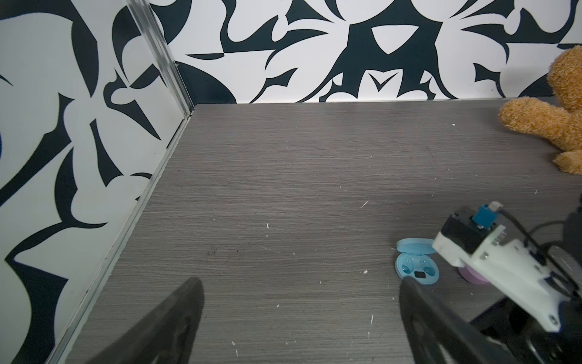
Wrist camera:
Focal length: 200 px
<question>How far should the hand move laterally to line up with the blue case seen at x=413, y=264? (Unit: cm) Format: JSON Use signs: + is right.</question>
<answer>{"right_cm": 17.4}</answer>
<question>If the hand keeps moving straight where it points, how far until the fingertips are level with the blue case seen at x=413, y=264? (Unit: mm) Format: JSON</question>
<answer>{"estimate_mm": 152}</answer>
